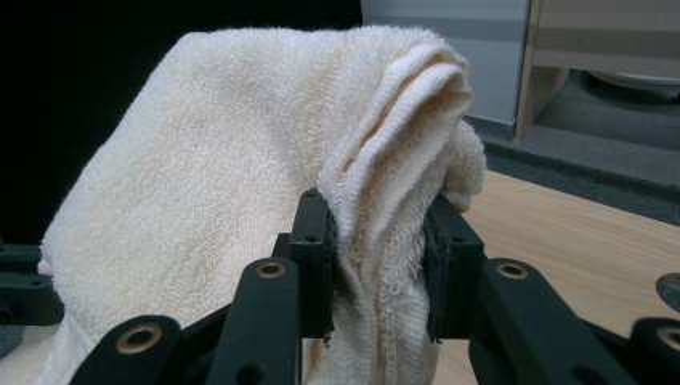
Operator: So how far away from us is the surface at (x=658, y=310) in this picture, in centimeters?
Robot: 30.8 cm
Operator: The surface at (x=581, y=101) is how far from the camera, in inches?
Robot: 60.3 in
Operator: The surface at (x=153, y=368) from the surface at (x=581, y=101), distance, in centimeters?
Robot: 189.2 cm
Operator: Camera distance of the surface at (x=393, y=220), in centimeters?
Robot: 8.5 cm
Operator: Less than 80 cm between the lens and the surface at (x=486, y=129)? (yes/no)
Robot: No
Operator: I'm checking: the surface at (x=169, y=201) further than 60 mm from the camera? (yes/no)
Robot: Yes
